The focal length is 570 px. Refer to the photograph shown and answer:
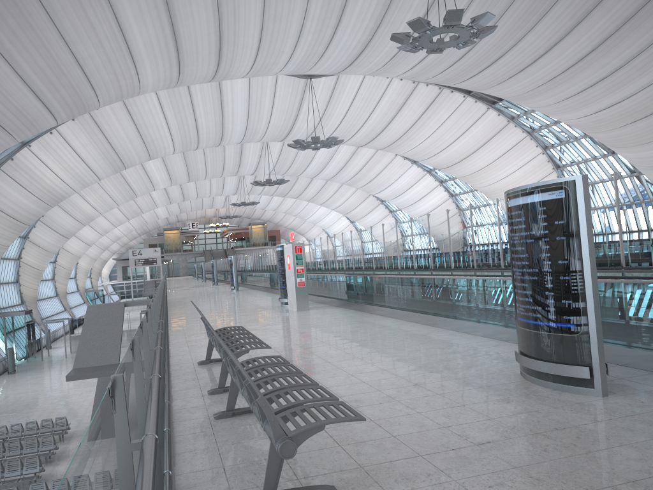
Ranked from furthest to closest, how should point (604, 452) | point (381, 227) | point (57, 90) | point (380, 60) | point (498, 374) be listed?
point (380, 60) → point (57, 90) → point (381, 227) → point (498, 374) → point (604, 452)

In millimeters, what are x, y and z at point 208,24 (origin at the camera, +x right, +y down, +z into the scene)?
(-5112, -9520, 24436)

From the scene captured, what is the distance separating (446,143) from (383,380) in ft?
147

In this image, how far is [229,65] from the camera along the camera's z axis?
28482 millimetres

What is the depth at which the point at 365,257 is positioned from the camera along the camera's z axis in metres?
17.9

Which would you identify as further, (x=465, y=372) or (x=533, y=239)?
(x=465, y=372)

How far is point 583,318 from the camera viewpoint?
190 inches

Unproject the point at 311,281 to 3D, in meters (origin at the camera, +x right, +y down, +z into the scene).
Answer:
(-0.49, 1.20, 18.53)

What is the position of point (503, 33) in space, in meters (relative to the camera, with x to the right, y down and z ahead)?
(8.97, -10.72, 28.67)

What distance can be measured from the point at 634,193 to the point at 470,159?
43906mm

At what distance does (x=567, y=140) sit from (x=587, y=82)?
13.8m

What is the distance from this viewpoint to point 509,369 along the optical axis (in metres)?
6.07

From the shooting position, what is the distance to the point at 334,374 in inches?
258

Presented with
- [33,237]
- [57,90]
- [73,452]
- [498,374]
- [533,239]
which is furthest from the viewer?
[33,237]

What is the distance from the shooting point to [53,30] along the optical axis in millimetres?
21575

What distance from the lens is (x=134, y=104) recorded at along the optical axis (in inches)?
1498

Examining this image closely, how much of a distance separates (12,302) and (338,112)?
3593 cm

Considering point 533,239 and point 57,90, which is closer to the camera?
point 533,239

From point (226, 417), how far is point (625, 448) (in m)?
3.16

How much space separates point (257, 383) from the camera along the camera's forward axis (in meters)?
4.35

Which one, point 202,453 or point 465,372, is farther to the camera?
point 465,372

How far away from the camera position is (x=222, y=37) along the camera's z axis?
25539mm

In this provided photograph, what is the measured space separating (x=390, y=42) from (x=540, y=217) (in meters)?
25.9
